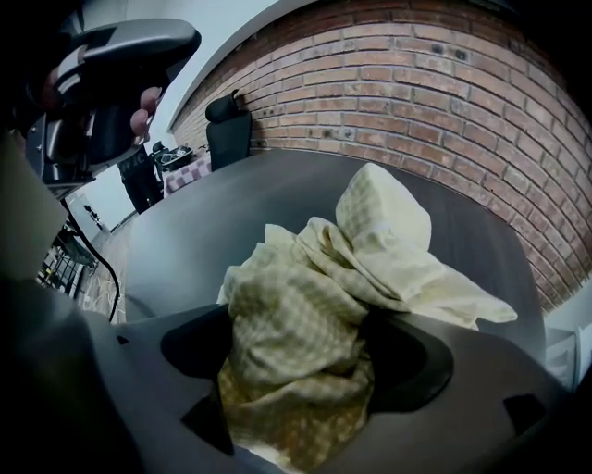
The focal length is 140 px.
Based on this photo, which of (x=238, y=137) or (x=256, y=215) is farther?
(x=238, y=137)

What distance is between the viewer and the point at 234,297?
68 mm

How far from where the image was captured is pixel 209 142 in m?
0.82

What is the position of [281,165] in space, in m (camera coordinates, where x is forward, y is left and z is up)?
(0.477, 0.053, 0.272)

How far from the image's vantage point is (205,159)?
2.969 feet

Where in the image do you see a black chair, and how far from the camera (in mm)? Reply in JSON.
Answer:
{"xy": [229, 129], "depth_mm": 679}

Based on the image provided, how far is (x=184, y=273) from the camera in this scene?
182 mm

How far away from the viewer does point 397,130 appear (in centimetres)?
32.7

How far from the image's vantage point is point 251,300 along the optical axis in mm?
67

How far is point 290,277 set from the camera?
0.07 m

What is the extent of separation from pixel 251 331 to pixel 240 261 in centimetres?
14.1

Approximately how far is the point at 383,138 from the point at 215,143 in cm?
100.9

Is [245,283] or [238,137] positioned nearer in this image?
[245,283]

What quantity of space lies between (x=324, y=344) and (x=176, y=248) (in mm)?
297

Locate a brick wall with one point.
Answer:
[435, 83]

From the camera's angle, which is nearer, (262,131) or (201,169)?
(262,131)

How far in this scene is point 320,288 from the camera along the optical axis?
6.5 centimetres

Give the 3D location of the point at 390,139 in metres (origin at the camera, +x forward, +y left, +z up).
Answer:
(0.361, -0.319, 0.338)

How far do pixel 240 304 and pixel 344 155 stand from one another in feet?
2.06
